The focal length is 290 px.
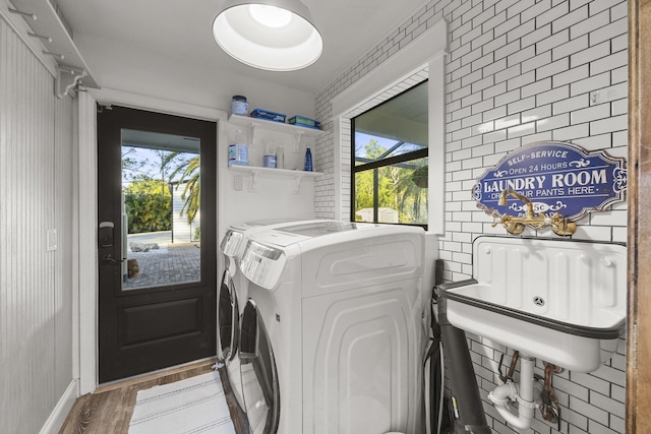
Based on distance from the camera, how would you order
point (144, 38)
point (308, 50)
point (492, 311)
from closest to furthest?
point (492, 311) < point (308, 50) < point (144, 38)

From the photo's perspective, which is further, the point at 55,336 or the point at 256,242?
the point at 55,336

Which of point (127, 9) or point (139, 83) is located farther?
point (139, 83)

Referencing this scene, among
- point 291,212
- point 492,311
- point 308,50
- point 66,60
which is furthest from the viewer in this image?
point 291,212

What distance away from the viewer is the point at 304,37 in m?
1.32

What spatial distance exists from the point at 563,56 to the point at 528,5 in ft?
1.06

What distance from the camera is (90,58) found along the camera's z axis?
218cm

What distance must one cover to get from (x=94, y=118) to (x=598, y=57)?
10.0 feet

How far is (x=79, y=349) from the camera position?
2.14 metres

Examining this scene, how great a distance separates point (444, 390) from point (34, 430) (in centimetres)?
224

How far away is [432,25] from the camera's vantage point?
1771 mm

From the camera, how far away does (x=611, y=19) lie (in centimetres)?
107

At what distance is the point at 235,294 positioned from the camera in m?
1.88

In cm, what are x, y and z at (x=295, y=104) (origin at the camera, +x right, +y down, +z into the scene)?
(-33, -122, 310)

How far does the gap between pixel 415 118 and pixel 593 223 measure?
138cm

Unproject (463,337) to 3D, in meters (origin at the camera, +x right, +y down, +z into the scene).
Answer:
(0.64, 0.57, 1.33)

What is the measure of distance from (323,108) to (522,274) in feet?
7.95

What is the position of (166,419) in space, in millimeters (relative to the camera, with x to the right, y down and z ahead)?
(-1068, 1358, 1916)

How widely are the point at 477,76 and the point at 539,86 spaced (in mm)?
340

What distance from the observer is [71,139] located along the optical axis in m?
2.12

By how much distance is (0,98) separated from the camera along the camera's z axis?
49.3 inches

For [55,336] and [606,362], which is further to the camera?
[55,336]

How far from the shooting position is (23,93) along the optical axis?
146 centimetres
